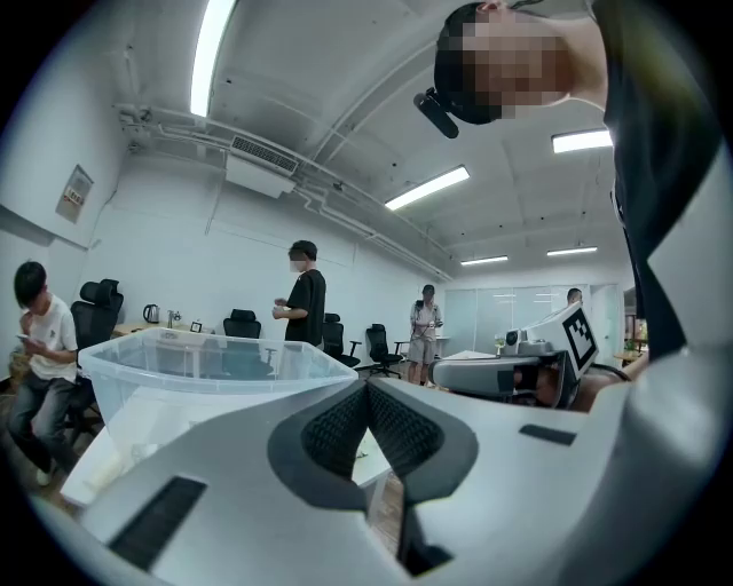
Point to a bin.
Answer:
(229, 372)

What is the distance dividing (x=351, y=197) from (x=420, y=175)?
125.0 centimetres

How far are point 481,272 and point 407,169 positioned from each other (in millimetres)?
3831

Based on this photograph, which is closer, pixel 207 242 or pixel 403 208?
pixel 207 242

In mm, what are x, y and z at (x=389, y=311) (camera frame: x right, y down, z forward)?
(556, 420, 3975)

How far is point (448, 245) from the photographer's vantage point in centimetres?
455.0

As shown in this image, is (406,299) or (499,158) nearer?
(499,158)

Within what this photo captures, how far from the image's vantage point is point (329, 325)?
286.2 centimetres

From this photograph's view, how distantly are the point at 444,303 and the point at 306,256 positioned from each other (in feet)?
15.931

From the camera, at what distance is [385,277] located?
12.928 ft

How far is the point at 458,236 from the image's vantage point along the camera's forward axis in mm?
4264

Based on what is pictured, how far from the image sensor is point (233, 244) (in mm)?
2064

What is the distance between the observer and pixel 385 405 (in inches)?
3.39

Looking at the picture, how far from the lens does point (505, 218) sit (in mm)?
3110

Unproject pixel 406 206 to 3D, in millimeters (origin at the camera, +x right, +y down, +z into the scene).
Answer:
(839, -1840, 3357)

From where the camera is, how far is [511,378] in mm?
110

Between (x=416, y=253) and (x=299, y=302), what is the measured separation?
3.610 m

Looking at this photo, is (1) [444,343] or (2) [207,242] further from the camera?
(1) [444,343]
